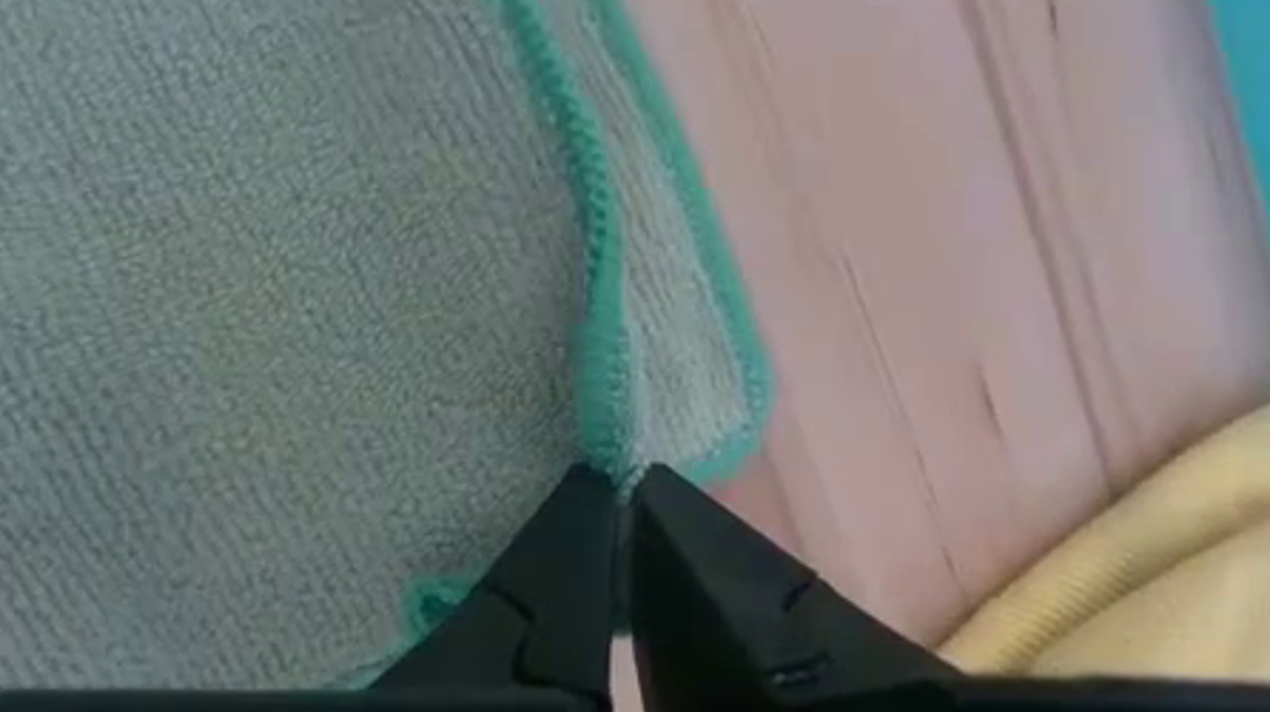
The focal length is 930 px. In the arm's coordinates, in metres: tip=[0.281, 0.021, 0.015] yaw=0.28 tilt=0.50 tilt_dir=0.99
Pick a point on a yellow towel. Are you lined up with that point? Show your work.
Yellow towel: pixel (1214, 582)
Where the gripper would land: (510, 457)
Offset right in the picture ≈ 0.133 m
Offset up in the picture ≈ -0.029 m
Picture right, in the arm's axes = (cos(yaw), sin(yaw)) = (cos(0.28), sin(0.28)) = (0.961, 0.276)
Picture up, in the arm's axes = (-sin(yaw), cos(yaw)) = (-0.276, 0.961)
Move = offset right · picture right + offset up · picture up = 0.133 · (0.961, 0.276) + (-0.029) · (-0.276, 0.961) = (0.136, 0.009) m
Target = tip + move = (0.281, 0.021) + (0.136, 0.009) = (0.417, 0.030) m
Distance to move = √(0.136² + 0.009²) = 0.136 m
Lined up (within 0.02 m)? 0.136 ≥ 0.02, so no
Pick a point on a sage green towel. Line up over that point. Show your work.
Sage green towel: pixel (163, 260)
Where the gripper would land: (510, 457)
Offset right in the picture ≈ -0.048 m
Offset up in the picture ≈ 0.027 m
Picture right, in the arm's axes = (cos(yaw), sin(yaw)) = (cos(0.28), sin(0.28)) = (0.961, 0.276)
Picture up, in the arm's axes = (-sin(yaw), cos(yaw)) = (-0.276, 0.961)
Move = offset right · picture right + offset up · picture up = -0.048 · (0.961, 0.276) + 0.027 · (-0.276, 0.961) = (-0.054, 0.013) m
Target = tip + move = (0.281, 0.021) + (-0.054, 0.013) = (0.227, 0.034) m
Distance to move = √((-0.054)² + 0.013²) = 0.056 m
Lined up to begin with (within 0.02 m)? 0.056 ≥ 0.02, so no
